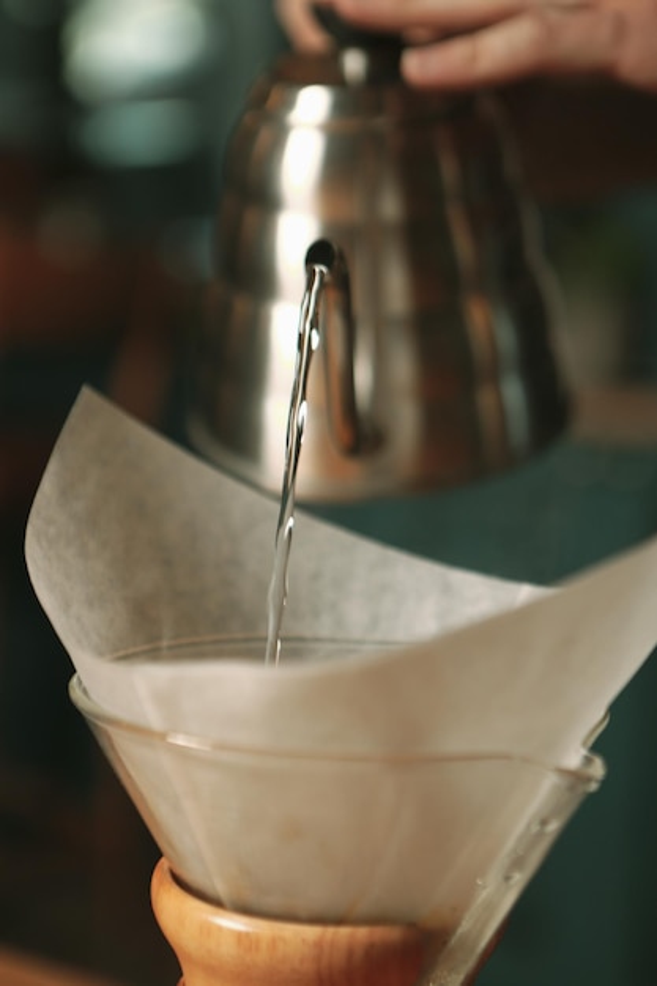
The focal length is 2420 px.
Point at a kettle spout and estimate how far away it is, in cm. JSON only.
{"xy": [337, 345], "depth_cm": 79.8}
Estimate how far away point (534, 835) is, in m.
0.61
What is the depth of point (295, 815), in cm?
58.8
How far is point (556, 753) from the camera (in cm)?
60.1
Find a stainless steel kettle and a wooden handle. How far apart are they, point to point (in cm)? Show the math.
Stainless steel kettle: at (397, 271), depth ≈ 82.7 cm
Wooden handle: at (284, 945), depth ≈ 59.5 cm
Offset across the image ≈ 19.0 cm
Depth offset = 82.7 - 59.5 = 23.2 cm
Distance = √(offset across the image² + depth offset²) = √(19.0² + 23.2²) = 30.0 cm
